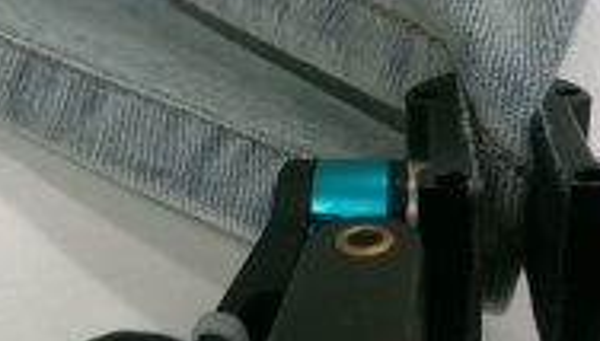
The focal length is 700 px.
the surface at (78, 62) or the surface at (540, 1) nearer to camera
surface at (540, 1)
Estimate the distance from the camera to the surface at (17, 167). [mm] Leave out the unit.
159
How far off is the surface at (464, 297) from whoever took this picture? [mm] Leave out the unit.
86
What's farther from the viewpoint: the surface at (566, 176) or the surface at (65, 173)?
surface at (65, 173)
